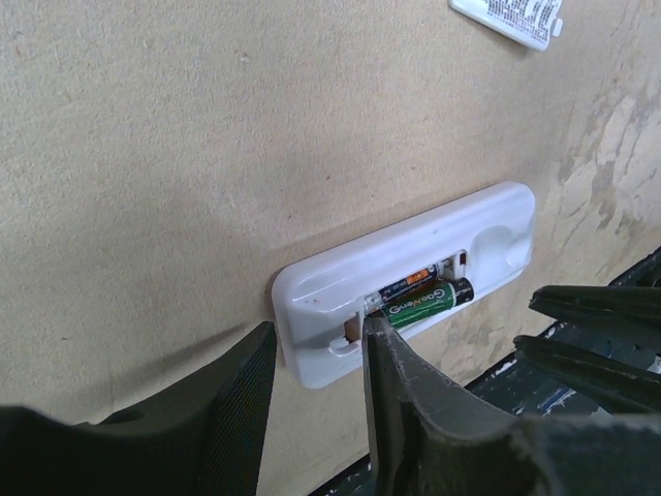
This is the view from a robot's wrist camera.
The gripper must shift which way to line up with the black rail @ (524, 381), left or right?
For the black rail @ (524, 381), it's right.
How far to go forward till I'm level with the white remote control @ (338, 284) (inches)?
0.4 inches ahead.
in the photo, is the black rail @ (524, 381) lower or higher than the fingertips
In the photo, the black rail @ (524, 381) appears lower than the fingertips.
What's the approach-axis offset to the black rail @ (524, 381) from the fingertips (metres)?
0.046 metres or so.
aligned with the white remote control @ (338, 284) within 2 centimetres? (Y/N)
Y
